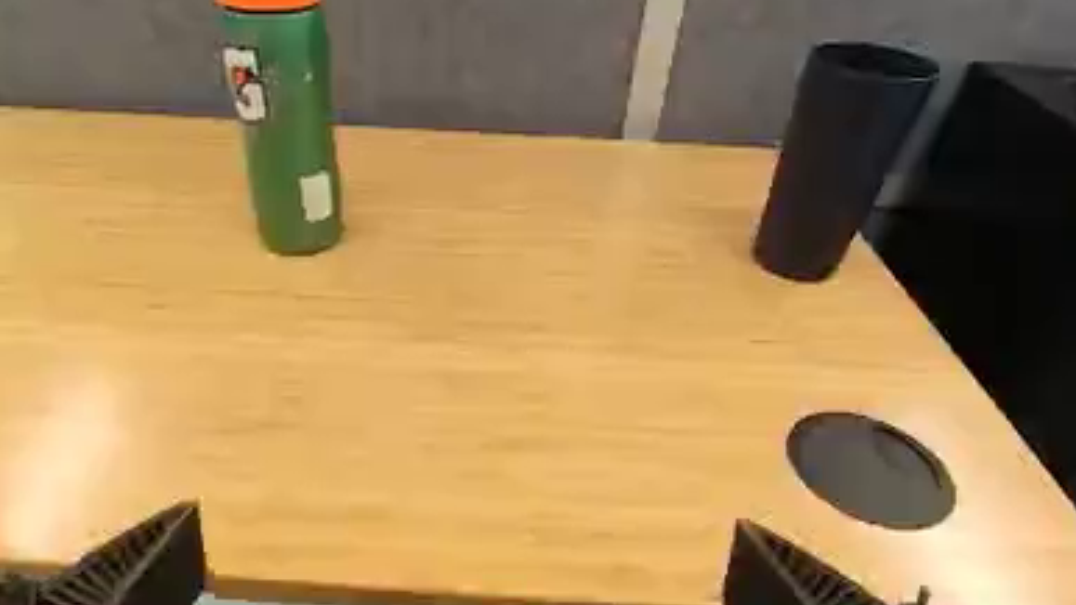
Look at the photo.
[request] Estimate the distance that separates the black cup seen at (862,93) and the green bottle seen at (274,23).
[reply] 41.4 cm
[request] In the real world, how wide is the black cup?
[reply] 7.9 cm
